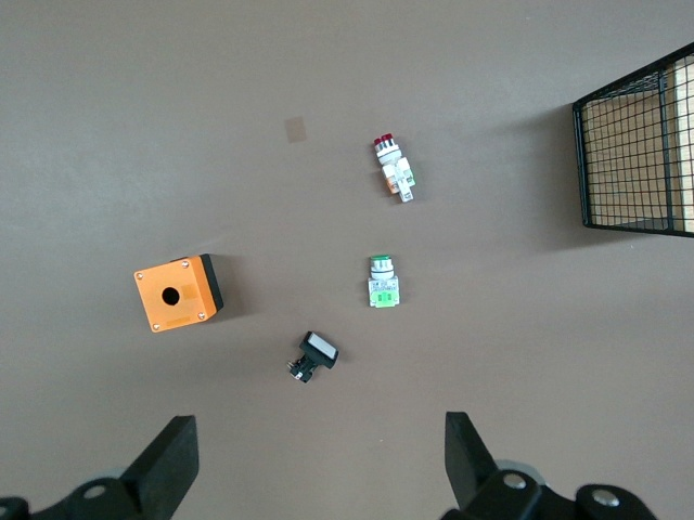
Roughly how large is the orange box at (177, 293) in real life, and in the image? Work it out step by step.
Actual size ≈ 8.8 cm
Endpoints: (143, 304), (216, 283)
Apparent size = √((216 − 143)² + (304 − 283)²) = 76 px
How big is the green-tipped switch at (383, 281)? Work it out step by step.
Actual size ≈ 6.4 cm
Endpoints: (383, 256), (383, 307)
Apparent size = 307 − 256 = 51 px
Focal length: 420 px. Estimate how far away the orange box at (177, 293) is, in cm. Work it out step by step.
Distance from the camera = focal length × actual size ÷ apparent size = 420 × 8.8 ÷ 76 = 48.6 cm
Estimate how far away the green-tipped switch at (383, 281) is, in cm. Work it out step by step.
Distance from the camera = focal length × actual size ÷ apparent size = 420 × 6.4 ÷ 51 = 52.7 cm
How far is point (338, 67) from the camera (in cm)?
51.3
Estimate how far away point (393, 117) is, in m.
0.52
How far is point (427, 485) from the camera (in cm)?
59.4
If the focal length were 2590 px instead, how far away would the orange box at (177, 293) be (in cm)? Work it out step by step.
Distance from the camera = focal length × actual size ÷ apparent size = 2590 × 8.8 ÷ 76 = 299.9 cm
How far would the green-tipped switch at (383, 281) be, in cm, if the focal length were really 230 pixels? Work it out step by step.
Distance from the camera = focal length × actual size ÷ apparent size = 230 × 6.4 ÷ 51 = 28.9 cm
